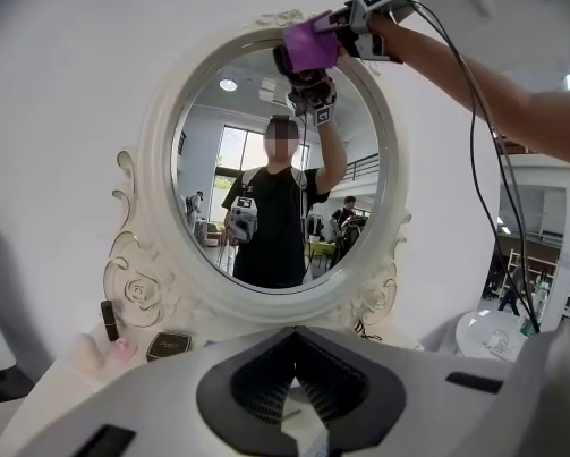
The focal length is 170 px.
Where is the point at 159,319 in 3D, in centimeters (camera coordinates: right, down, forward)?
(-23.4, 16.1, 25.0)

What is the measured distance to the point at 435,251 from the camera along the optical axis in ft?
1.38

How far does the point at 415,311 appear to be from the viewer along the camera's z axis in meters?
0.44

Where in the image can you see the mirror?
[262,129]

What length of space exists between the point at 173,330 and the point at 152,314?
1.96 inches

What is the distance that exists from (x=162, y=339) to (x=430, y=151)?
29.79 inches

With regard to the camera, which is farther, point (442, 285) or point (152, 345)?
point (442, 285)

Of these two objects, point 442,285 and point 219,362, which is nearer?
point 219,362

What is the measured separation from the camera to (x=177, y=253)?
0.25m

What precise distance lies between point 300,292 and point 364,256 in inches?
6.55

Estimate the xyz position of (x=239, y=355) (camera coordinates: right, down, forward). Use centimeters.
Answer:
(-2.2, 5.8, 6.5)

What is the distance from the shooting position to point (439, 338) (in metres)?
0.59

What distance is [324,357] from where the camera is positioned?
0.07m

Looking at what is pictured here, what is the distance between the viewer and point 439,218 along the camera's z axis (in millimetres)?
409

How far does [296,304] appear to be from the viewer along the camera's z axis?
1.023ft

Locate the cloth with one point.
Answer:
(308, 43)

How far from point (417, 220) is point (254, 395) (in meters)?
0.50

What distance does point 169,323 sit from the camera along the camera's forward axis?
0.26 m

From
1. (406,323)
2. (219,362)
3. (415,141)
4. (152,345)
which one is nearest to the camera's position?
(219,362)
